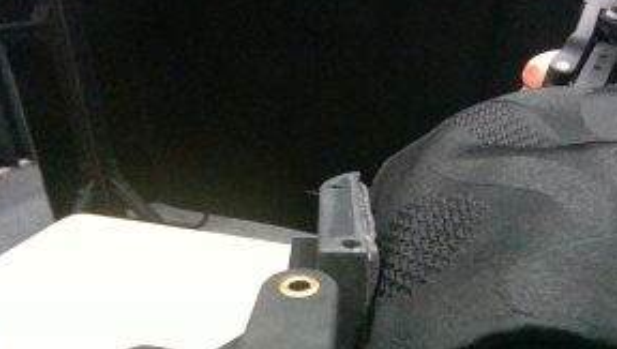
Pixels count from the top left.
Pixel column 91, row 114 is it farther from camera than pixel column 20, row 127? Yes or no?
no
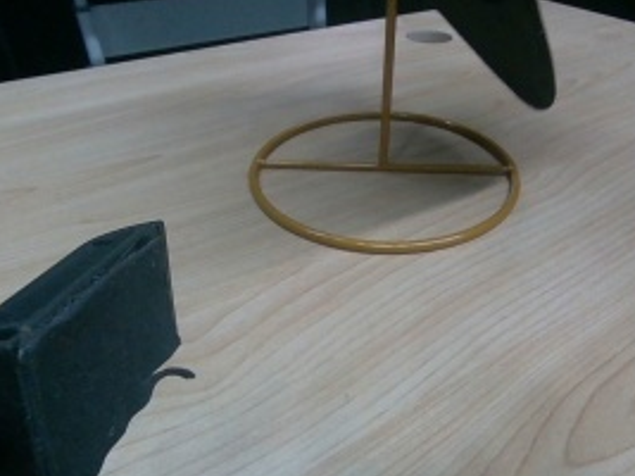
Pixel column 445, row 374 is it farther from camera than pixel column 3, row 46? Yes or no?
no
